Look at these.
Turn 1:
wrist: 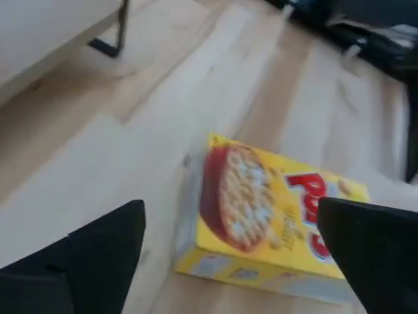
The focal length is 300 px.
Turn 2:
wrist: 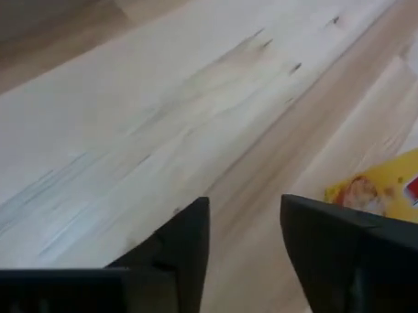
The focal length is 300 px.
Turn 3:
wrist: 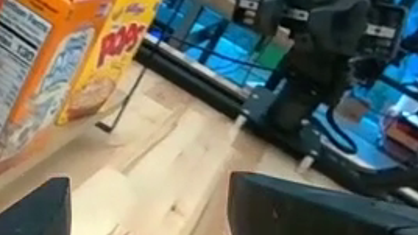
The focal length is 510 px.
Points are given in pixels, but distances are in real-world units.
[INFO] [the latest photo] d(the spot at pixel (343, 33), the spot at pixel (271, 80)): 4.2 inches
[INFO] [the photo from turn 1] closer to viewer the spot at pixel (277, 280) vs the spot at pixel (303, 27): The spot at pixel (277, 280)
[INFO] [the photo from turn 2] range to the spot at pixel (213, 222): 5.8 inches
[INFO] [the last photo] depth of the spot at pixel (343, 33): 24.3 inches
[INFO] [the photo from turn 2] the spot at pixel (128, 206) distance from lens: 5.5 inches
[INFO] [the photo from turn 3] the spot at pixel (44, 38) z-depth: 9.1 inches
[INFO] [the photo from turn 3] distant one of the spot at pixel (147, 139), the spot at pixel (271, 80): The spot at pixel (271, 80)
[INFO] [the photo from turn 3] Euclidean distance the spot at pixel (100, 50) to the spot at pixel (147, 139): 9.3 inches
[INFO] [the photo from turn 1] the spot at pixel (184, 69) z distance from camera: 10.8 inches
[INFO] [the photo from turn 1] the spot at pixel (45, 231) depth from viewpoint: 6.0 inches
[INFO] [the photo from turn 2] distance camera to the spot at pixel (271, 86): 7.6 inches
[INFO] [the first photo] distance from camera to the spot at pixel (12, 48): 6.0 inches
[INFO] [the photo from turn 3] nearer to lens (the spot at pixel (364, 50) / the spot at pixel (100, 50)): The spot at pixel (100, 50)
